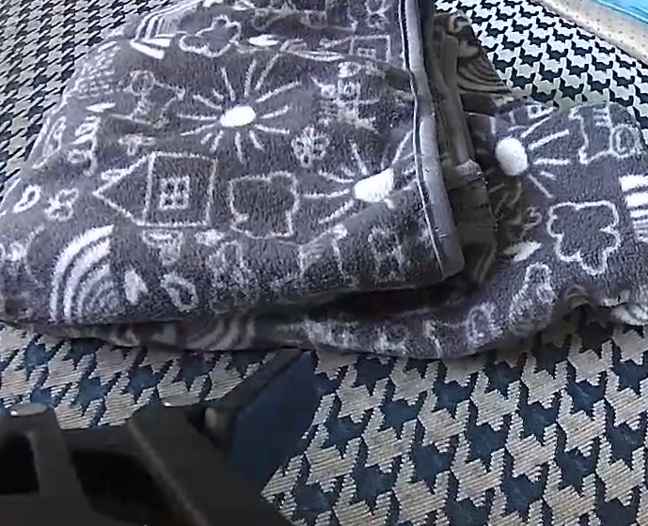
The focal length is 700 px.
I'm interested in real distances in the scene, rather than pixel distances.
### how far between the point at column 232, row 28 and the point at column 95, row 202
12.6 centimeters

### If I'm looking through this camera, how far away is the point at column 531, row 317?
25.0 centimeters

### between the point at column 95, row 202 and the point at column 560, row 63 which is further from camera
the point at column 560, row 63

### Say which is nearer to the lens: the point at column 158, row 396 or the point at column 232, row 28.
the point at column 158, row 396

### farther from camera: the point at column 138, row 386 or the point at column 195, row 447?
the point at column 138, row 386

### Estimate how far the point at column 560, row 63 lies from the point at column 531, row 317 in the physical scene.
26.3 centimeters

